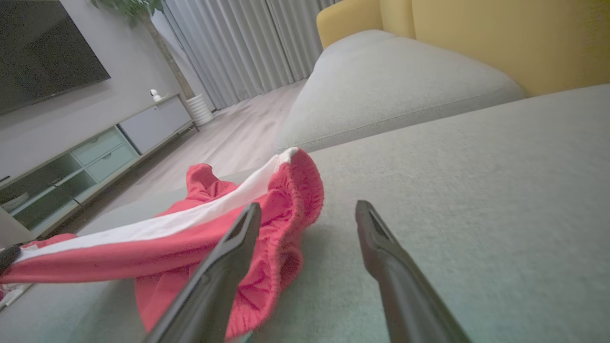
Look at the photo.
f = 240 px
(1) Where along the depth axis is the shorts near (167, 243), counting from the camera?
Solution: Roughly 7.1 inches.
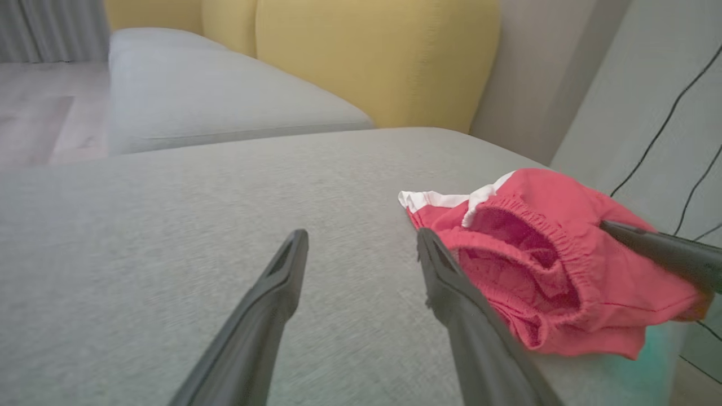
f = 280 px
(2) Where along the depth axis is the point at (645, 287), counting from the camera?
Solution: Roughly 6.8 inches.
